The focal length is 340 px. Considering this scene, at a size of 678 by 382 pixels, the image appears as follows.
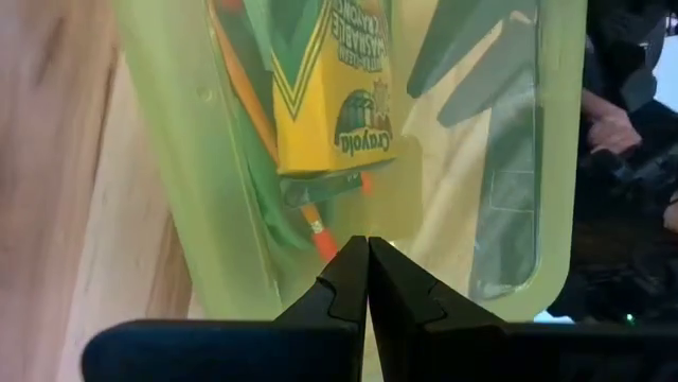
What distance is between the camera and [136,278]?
0.14 meters

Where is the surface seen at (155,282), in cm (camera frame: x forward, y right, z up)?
(14.4, -7.9, -3.7)

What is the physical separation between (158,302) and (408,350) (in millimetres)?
123

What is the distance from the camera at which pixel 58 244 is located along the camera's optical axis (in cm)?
12.0

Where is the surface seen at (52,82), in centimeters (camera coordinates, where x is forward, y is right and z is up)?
(11.6, -9.8, 3.8)

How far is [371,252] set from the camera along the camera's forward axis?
0.09m

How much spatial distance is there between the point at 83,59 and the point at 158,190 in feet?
0.17

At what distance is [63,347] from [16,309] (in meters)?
0.02

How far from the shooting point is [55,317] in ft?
0.40

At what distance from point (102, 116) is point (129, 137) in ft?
0.04

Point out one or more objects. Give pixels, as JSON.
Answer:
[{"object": "lid", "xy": [425, 239]}]

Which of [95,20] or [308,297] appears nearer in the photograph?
[308,297]

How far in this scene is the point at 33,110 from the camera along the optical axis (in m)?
0.11

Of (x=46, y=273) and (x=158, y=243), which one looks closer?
(x=46, y=273)

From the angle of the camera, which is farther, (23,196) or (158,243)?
(158,243)

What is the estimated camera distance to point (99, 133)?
0.414 feet

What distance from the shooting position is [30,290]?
116mm

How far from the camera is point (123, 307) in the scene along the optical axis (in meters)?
0.14
